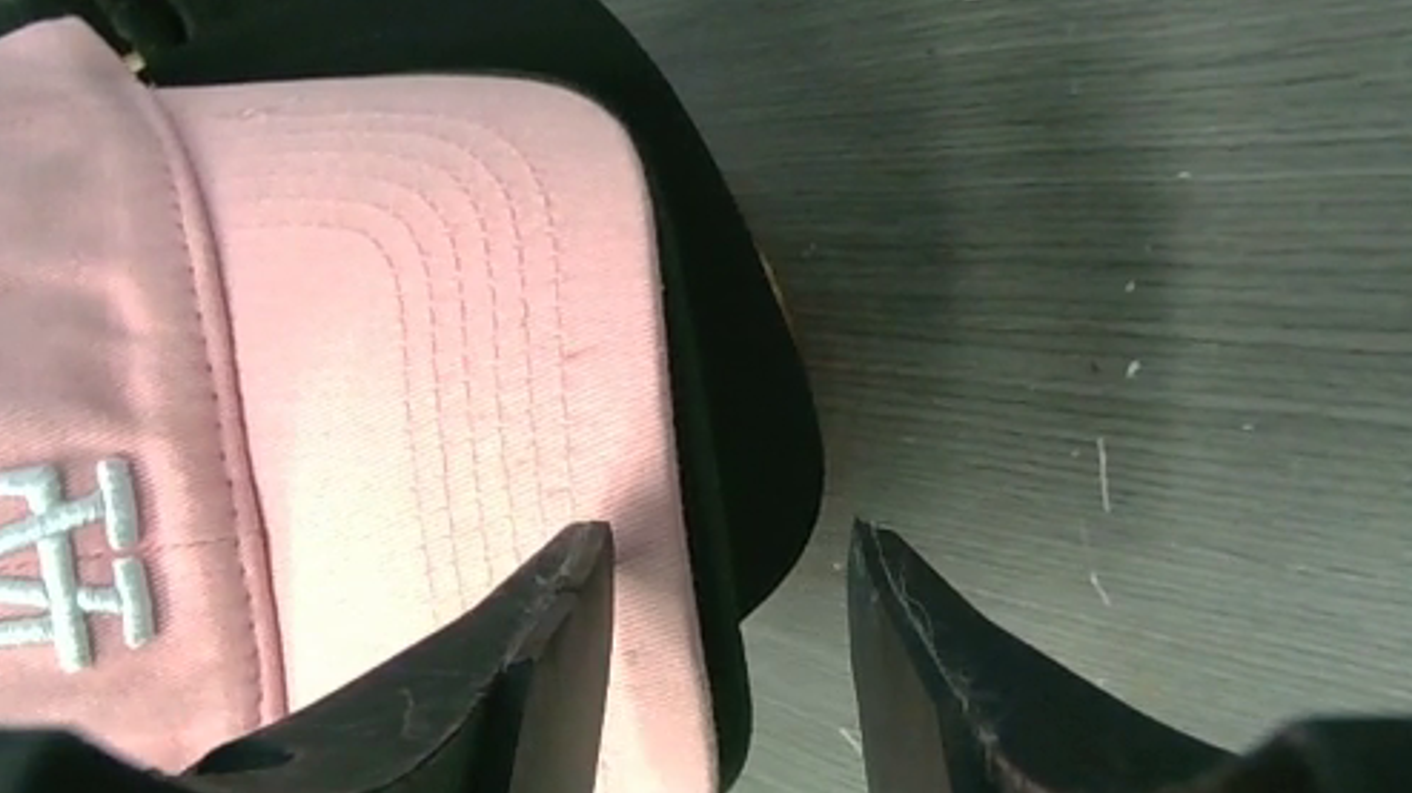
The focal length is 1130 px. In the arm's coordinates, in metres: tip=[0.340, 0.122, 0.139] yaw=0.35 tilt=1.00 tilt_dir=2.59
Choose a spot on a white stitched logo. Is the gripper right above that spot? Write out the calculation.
White stitched logo: pixel (1, 576)
Where the gripper would land: (1144, 438)
Gap right in the image ≈ -0.087 m
Gap up in the image ≈ -0.009 m
Image right, in the arm's axes = (cos(yaw), sin(yaw)) = (cos(0.35), sin(0.35)) = (0.939, 0.343)
Image up, in the arm's axes = (-sin(yaw), cos(yaw)) = (-0.343, 0.939)
Move = gap right × image right + gap up × image up = -0.087 × (0.939, 0.343) + (-0.009) × (-0.343, 0.939) = (-0.079, -0.038) m
New position = tip + move = (0.340, 0.122) + (-0.079, -0.038) = (0.261, 0.084) m
Length of the move = √((-0.079)² + (-0.038)²) = 0.088 m
Lined up (within 0.02 m)? 0.088 ≥ 0.02, so no
